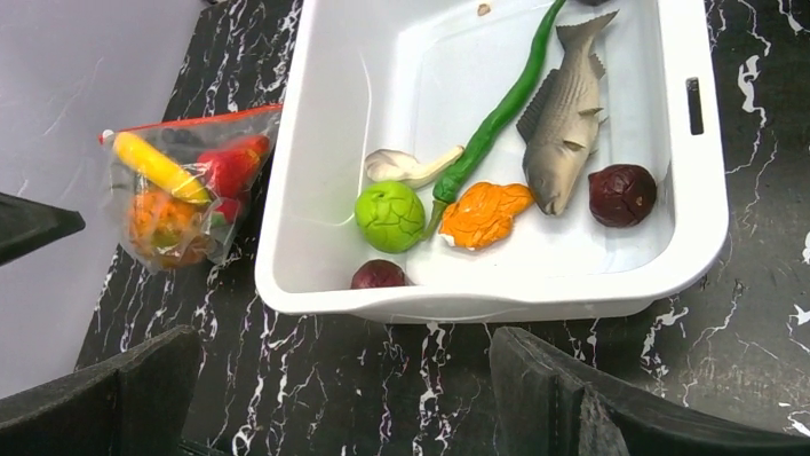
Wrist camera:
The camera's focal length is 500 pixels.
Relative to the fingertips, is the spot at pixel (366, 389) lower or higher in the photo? lower
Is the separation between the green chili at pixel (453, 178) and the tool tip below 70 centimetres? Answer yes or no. yes
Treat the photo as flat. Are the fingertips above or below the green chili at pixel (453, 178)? below
